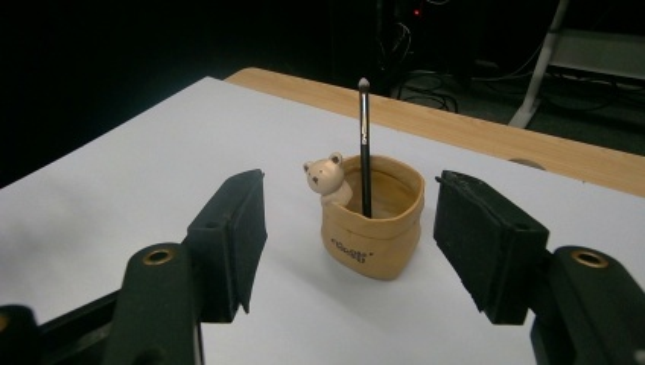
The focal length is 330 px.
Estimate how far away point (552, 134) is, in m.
1.469
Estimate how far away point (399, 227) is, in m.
0.229
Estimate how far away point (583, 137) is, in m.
1.429
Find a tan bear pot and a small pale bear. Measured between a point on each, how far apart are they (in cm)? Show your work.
Tan bear pot: at (373, 242), depth ≈ 23.9 cm
Small pale bear: at (323, 171), depth ≈ 23.1 cm
Gap across the image ≈ 6.3 cm
Depth gap = 23.9 - 23.1 = 0.8 cm
Distance = sqrt(gap across the image^2 + depth gap^2) = sqrt(6.3^2 + 0.8^2) = 6.4 cm
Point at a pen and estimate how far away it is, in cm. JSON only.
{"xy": [365, 204], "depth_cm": 27.0}
